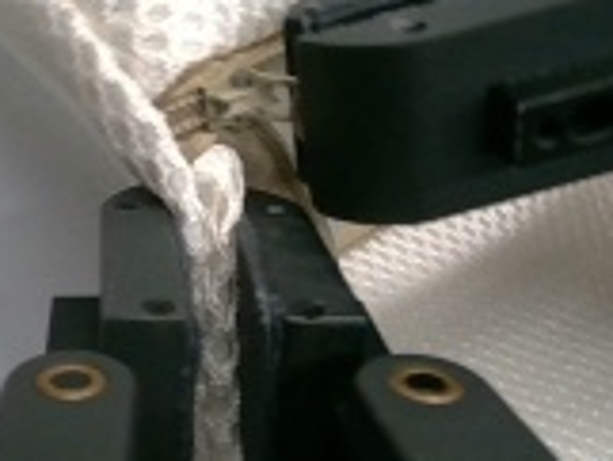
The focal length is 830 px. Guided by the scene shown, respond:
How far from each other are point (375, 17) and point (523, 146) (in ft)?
0.064

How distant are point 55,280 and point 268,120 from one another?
49mm

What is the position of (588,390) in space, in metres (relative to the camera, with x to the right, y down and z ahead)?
(0.051, 0.030, 0.171)

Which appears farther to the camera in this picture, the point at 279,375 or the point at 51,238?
the point at 51,238

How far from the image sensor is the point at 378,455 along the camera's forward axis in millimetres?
66

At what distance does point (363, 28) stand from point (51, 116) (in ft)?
0.260

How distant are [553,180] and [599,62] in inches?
0.66

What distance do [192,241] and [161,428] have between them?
24 millimetres

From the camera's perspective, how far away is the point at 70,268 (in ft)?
0.429

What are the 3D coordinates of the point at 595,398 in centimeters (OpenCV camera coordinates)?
(5.2, 3.2, 17.0)

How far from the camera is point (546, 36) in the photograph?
8.2cm

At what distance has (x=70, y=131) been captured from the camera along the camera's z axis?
145mm

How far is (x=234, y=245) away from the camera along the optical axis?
93 mm

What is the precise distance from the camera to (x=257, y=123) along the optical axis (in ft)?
0.330

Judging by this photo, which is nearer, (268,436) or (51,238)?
(268,436)

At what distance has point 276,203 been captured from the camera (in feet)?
0.329

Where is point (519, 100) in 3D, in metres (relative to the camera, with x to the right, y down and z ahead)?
(0.018, -0.012, 0.081)

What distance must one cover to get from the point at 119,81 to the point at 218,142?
14 millimetres

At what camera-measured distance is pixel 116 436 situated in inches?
2.41

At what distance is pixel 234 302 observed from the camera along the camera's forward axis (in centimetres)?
9.1

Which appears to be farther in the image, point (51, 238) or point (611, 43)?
point (51, 238)
